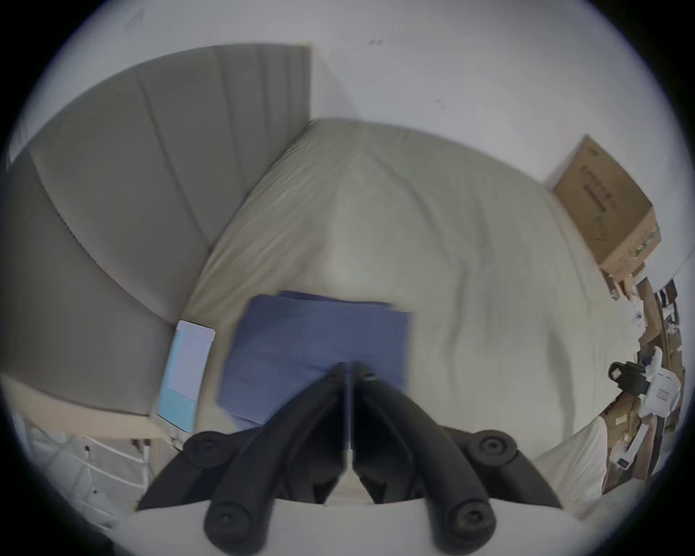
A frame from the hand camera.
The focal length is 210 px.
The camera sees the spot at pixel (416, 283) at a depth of 33 cm.
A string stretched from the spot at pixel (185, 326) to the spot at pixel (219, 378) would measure 10 cm.
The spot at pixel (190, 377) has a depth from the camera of 21 cm.
